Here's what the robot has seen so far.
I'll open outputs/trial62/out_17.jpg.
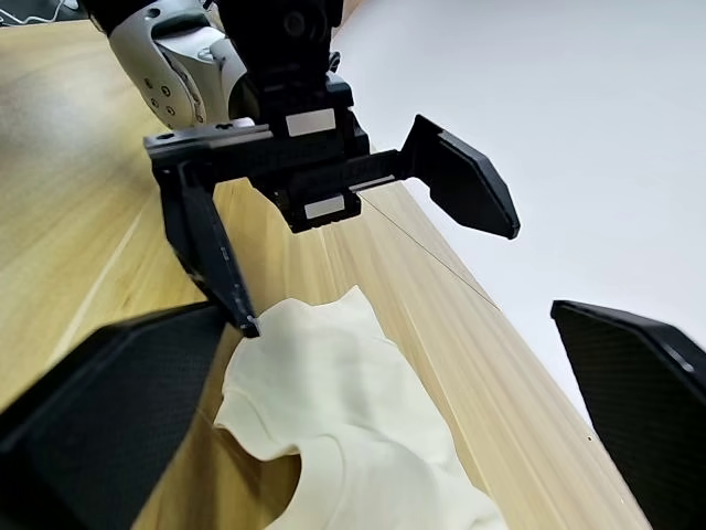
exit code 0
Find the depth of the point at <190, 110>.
21.7cm.
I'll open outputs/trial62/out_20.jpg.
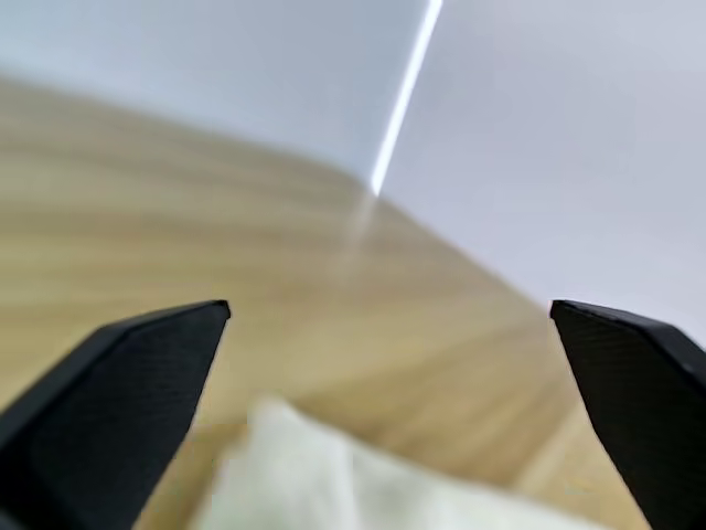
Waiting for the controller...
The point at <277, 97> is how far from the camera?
62.2cm.
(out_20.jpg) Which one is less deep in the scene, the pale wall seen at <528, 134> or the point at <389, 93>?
The pale wall seen at <528, 134>.
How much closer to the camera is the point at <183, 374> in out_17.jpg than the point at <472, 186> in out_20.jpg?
60.6cm.
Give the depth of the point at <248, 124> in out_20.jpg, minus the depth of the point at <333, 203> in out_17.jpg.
45.0cm.
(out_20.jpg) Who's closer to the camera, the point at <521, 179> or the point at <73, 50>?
The point at <73, 50>.
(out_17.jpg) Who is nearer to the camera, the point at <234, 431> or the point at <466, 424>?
The point at <234, 431>.
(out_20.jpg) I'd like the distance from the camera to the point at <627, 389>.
7.1cm.
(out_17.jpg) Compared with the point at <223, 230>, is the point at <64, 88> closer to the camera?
No.
